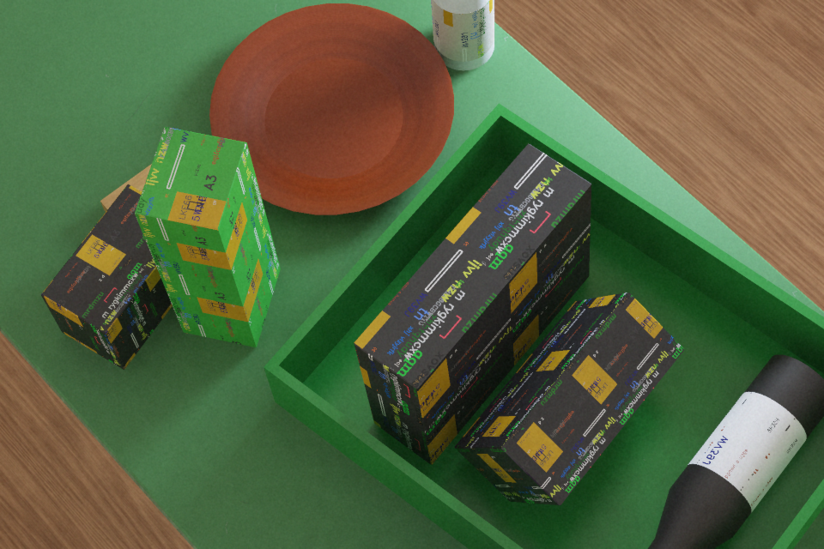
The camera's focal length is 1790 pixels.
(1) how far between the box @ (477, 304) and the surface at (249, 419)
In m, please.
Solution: 0.25
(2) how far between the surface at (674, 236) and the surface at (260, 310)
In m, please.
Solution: 0.34
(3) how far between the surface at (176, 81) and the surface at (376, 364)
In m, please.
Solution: 0.42
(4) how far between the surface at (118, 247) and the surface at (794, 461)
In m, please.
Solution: 0.57
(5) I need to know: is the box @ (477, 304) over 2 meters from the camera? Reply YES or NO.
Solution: NO
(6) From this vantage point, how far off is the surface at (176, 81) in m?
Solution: 1.60
